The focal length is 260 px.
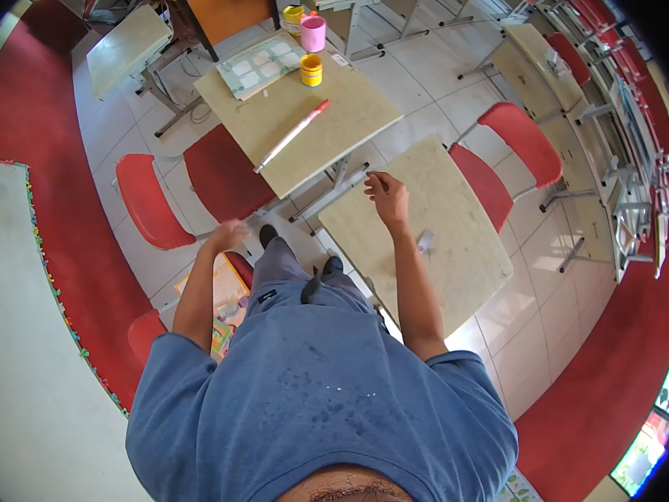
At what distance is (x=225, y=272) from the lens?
1058 mm

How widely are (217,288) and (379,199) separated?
859 millimetres

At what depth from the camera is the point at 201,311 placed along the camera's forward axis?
432mm

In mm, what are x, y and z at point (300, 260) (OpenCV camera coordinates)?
(-203, 59, 1548)

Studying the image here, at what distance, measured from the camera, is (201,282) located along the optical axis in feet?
1.56

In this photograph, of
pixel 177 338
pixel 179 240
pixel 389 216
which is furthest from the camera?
pixel 179 240

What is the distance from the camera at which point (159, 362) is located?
24.9 centimetres

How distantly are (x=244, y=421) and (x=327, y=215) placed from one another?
667 mm

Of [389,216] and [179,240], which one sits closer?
[389,216]

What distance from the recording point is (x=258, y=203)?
1.03 metres

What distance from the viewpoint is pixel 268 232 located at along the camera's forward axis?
1.46 m

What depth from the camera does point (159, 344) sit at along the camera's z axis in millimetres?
285

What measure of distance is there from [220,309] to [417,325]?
35.77 inches

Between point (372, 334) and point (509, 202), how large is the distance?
1239 mm

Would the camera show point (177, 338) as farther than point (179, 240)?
No

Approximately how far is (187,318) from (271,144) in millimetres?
571

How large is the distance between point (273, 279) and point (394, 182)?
0.37 meters

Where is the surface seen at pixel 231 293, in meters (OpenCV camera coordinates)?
(-0.453, 0.186, 1.058)

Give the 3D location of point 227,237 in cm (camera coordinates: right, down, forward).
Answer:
(-25.3, -3.3, 57.3)

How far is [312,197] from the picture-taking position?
146.4 centimetres

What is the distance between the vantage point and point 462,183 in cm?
80.8

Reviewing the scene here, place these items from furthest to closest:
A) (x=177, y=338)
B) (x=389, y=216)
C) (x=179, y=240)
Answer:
(x=179, y=240) → (x=389, y=216) → (x=177, y=338)
